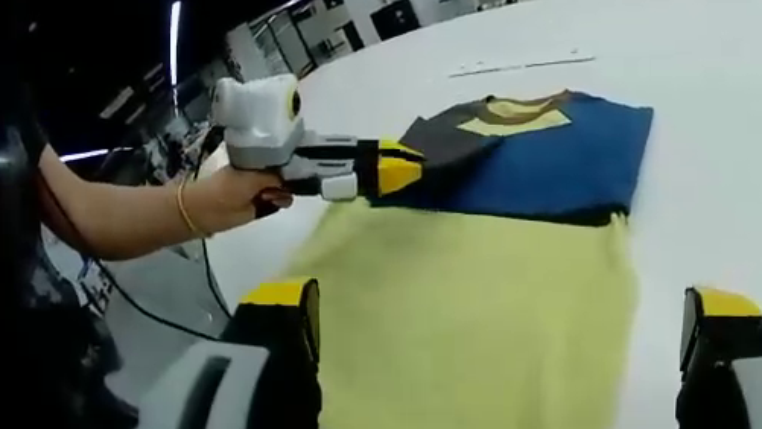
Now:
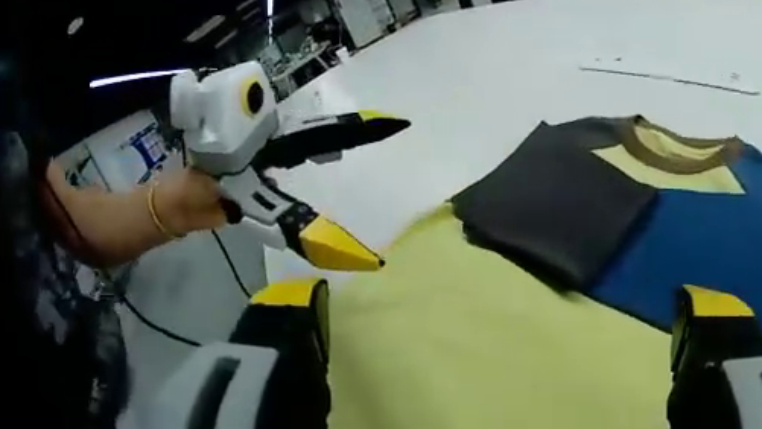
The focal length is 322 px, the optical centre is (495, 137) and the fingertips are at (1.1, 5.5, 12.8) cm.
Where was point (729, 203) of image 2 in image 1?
[558, 131]
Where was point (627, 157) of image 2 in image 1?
[481, 124]
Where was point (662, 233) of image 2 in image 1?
[507, 161]
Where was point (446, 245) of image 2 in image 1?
[355, 214]
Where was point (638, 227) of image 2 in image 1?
[489, 162]
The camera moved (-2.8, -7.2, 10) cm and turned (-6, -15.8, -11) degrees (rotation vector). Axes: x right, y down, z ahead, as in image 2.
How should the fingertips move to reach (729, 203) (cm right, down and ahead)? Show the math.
Same point in image 1: (558, 131)
Lens distortion: too large to triangulate
Estimated depth ≈ 21.0 cm
Right of the camera ≈ 19.2 cm
Down from the camera ≈ 5.4 cm
Offset = (right, down, depth) − fingertips = (19.2, 5.4, 21.0) − (1.1, 5.5, 12.8) = (18.1, -0.1, 8.2) cm
Between the fingers? no
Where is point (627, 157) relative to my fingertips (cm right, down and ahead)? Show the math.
Same point in image 1: (481, 124)
Lens distortion: small
With the camera's turn undone = (481, 124) rotated by (6, 15.8, 11) degrees = (577, 95)
Parallax in y = 95 − 157 = -62 px
Pixels from centre = 95 − 137 = -42 px
Depth = (focal length × move down − pixels from centre × move ahead) / parallax = (322 × (-7.2) − (-42) × 10) / (-62) = (-2318.4 − (-420)) / (-62) = -1898.4 / (-62) = 30.6 cm
Right of the camera ≈ 13.3 cm
Down from the camera ≈ 2.0 cm
Offset = (right, down, depth) − fingertips = (13.3, 2.0, 30.6) − (1.1, 5.5, 12.8) = (12.2, -3.5, 17.8) cm
Between the fingers? no
